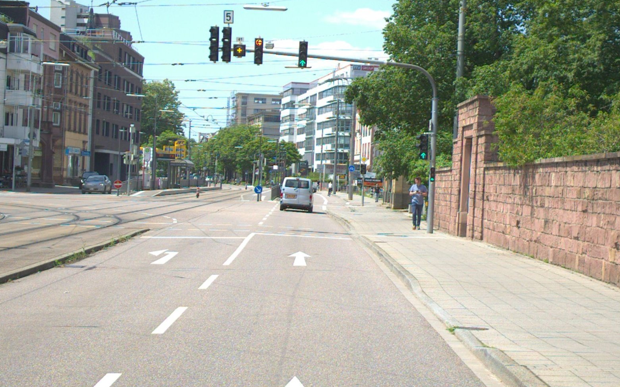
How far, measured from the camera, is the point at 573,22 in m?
42.7

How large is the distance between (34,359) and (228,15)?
105 feet

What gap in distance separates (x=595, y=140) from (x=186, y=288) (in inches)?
385

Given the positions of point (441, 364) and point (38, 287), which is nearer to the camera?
point (441, 364)

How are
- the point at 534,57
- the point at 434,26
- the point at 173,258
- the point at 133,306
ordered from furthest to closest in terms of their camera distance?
the point at 434,26 > the point at 534,57 > the point at 173,258 > the point at 133,306

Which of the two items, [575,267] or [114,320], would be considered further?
[575,267]

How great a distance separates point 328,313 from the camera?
15935mm

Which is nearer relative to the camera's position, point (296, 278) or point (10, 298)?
point (10, 298)

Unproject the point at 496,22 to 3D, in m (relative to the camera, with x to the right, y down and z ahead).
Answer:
(7.44, -6.81, 54.36)

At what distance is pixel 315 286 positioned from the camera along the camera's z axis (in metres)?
20.0

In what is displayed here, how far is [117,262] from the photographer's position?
2570cm

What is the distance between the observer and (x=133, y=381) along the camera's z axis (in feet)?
33.8

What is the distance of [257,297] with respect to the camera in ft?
60.0

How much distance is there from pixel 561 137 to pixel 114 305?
13118 millimetres

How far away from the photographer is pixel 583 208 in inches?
917

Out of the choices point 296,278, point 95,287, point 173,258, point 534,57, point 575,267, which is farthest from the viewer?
point 534,57

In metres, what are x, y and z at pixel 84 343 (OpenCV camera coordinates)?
(-2.11, 1.40, 12.80)

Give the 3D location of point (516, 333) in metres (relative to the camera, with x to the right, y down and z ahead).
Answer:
(2.10, 1.42, 13.89)

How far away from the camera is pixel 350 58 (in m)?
43.0

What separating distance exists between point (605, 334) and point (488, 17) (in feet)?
130

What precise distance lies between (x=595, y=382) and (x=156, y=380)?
3.36 meters

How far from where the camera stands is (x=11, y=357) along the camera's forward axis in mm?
11700

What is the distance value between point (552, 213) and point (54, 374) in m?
17.1
